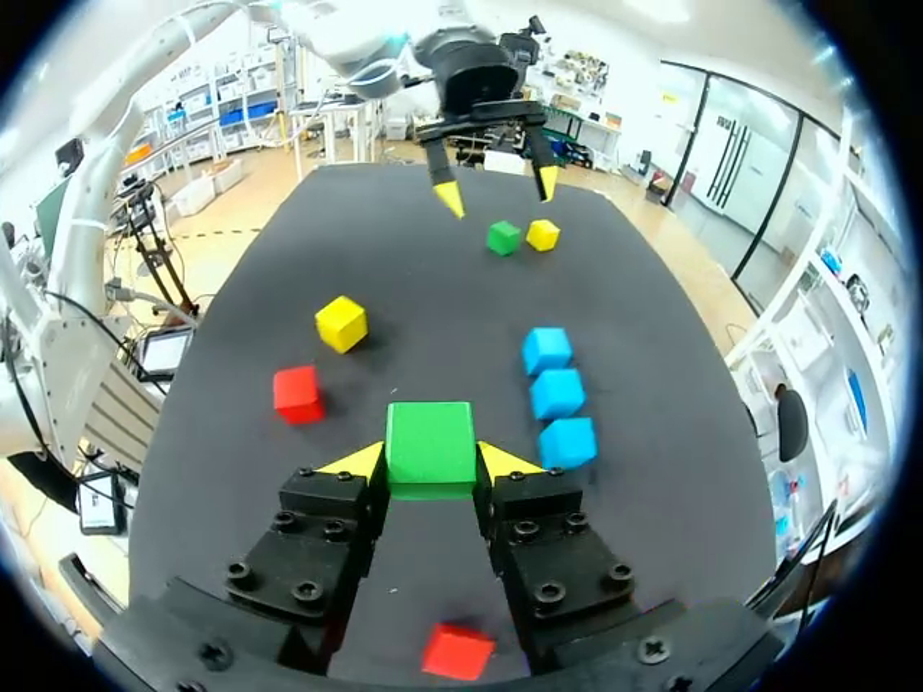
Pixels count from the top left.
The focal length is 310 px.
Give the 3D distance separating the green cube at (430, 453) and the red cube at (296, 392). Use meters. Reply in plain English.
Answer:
The direct distance between the green cube at (430, 453) and the red cube at (296, 392) works out to 0.142 m.
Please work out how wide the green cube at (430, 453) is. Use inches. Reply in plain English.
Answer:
To fit around the green cube at (430, 453), the fingers should spread 1.1 in.
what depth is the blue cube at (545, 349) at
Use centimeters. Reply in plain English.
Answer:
The distance between the lens and the blue cube at (545, 349) is 23.9 cm.
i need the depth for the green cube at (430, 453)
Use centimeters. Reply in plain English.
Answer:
Looking through the camera, the green cube at (430, 453) is about 9.0 cm away.
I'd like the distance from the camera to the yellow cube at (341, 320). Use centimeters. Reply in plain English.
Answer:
From where the picture was taken, the yellow cube at (341, 320) is about 23.9 cm away.
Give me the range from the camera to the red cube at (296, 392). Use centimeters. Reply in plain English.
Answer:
The depth of the red cube at (296, 392) is 19.3 cm.
